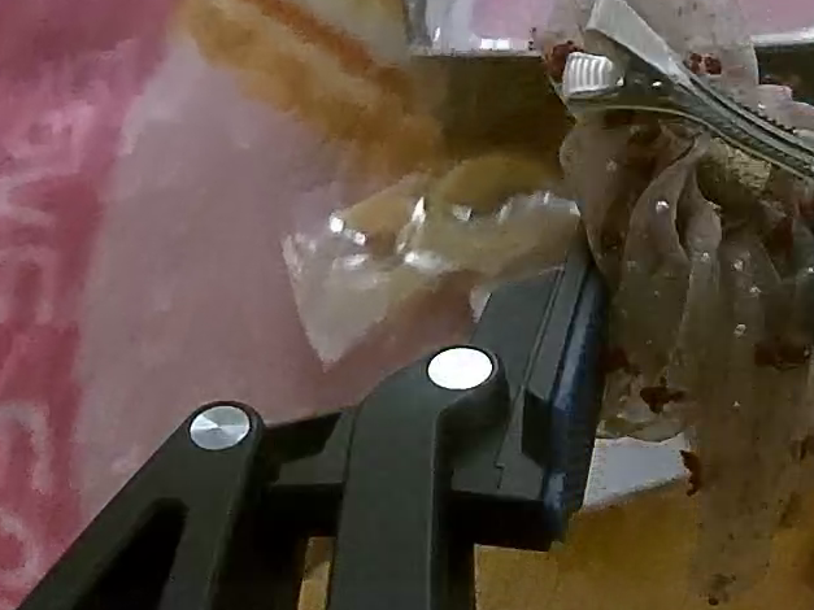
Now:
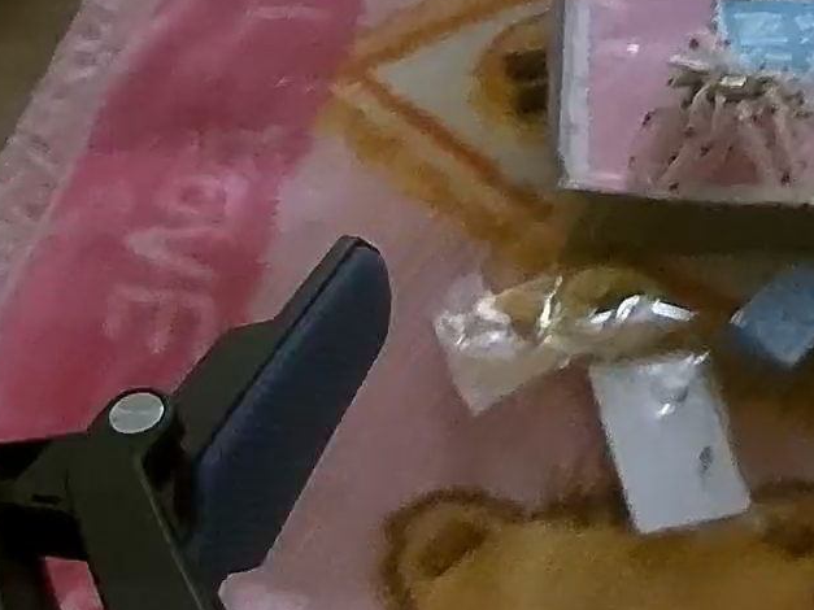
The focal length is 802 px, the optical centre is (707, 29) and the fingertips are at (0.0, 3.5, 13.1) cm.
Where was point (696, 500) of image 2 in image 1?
[618, 463]
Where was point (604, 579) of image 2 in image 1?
[506, 574]
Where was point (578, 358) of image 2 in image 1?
[452, 277]
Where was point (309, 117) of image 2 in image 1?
[163, 24]
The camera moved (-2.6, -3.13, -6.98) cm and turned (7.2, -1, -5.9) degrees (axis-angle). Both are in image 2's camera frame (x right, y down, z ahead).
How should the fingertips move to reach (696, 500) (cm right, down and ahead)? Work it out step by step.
Same point in image 1: (618, 463)
Lens distortion: too large to triangulate
Estimated depth ≈ 22.6 cm
Right of the camera ≈ -0.4 cm
Down from the camera ≈ 15.2 cm
Offset = (right, down, depth) − fingertips = (-0.4, 15.2, 22.6) − (0.0, 3.5, 13.1) = (-0.4, 11.7, 9.5) cm
Between the fingers? no
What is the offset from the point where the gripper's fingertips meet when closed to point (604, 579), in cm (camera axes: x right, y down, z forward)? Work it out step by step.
Same point in image 1: (506, 574)
Lens distortion: too large to triangulate
Estimated depth ≈ 20.5 cm
Right of the camera ≈ -3.2 cm
Down from the camera ≈ 17.1 cm
Offset = (right, down, depth) − fingertips = (-3.2, 17.1, 20.5) − (0.0, 3.5, 13.1) = (-3.2, 13.6, 7.4) cm
Between the fingers? no
